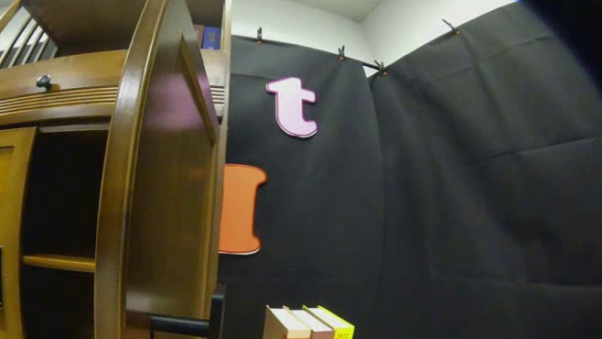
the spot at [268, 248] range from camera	39.7 inches
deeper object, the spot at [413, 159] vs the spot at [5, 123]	the spot at [413, 159]
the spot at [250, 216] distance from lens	40.1 inches
